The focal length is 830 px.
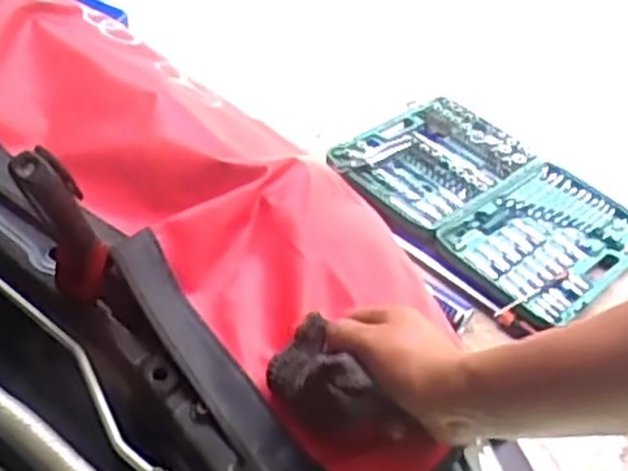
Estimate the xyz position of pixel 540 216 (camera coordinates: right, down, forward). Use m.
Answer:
(0.510, -0.043, 1.881)

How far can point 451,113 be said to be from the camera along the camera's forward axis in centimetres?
208.9

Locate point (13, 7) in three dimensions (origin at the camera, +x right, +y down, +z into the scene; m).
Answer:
(-0.309, -0.235, 0.845)

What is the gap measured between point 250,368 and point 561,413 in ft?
0.776

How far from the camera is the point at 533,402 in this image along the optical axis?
1.680 feet

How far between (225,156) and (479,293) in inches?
39.82

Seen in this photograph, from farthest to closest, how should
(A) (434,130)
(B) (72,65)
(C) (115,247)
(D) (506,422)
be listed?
(A) (434,130) → (B) (72,65) → (C) (115,247) → (D) (506,422)

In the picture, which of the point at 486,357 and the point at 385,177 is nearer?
the point at 486,357

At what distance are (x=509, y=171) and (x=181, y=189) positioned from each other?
1387mm

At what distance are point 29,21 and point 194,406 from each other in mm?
474

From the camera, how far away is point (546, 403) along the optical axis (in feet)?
1.665

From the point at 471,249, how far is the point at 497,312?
17.0 cm

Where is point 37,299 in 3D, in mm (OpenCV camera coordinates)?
(-222, 52, 659)

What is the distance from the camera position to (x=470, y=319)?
1.622 metres

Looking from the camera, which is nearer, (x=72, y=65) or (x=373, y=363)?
(x=373, y=363)

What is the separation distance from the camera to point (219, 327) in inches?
25.44

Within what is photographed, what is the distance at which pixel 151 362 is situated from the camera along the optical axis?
61.7 cm

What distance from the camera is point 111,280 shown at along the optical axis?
66.2 cm

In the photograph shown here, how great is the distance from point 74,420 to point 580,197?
4.981 feet

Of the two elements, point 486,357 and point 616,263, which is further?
point 616,263

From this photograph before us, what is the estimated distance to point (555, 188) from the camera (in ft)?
6.412

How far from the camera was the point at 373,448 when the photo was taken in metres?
0.574

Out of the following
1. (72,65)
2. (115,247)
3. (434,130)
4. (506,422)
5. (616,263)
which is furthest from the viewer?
(434,130)
